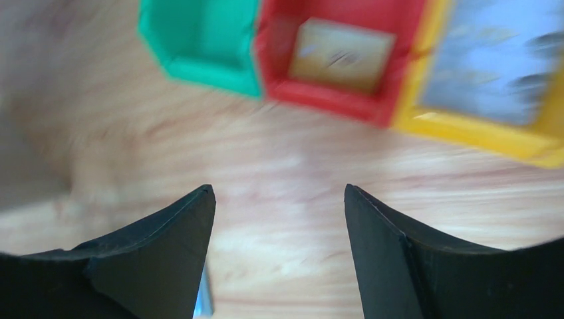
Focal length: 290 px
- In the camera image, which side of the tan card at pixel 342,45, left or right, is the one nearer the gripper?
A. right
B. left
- B
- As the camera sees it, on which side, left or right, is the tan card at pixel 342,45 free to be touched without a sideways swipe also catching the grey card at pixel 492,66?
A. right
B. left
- B
